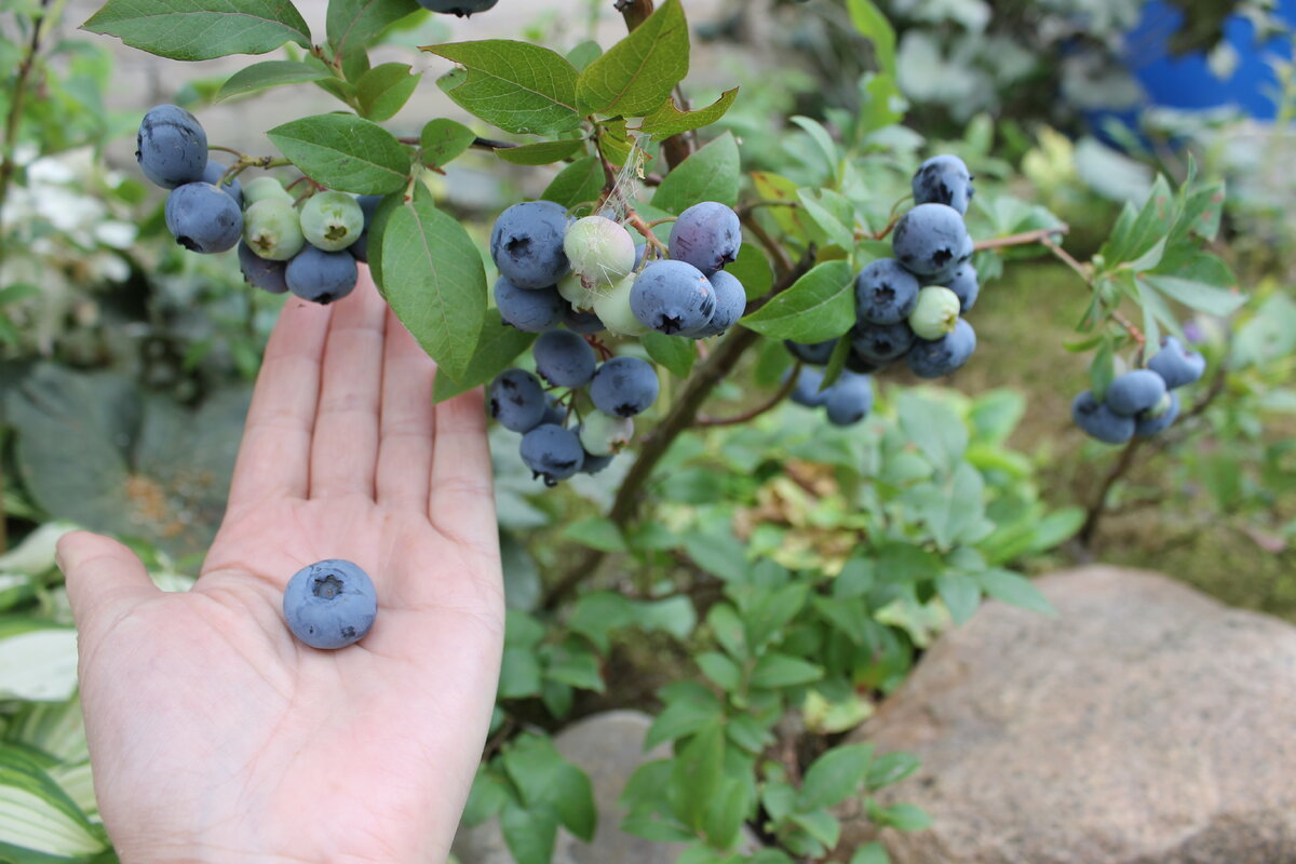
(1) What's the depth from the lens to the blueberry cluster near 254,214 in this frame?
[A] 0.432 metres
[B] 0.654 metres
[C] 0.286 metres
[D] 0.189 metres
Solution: [C]
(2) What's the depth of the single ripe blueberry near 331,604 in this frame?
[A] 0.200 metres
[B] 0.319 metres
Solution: [B]
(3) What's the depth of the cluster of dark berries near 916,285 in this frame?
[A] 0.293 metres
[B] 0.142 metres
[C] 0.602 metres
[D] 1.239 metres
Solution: [A]
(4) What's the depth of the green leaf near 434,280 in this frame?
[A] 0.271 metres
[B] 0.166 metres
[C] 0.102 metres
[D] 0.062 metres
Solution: [A]
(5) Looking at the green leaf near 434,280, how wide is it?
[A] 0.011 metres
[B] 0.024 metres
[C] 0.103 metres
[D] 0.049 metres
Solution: [B]
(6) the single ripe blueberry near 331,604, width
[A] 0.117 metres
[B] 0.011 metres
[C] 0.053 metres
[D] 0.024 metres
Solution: [D]
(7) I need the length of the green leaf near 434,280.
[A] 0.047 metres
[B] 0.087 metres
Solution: [A]
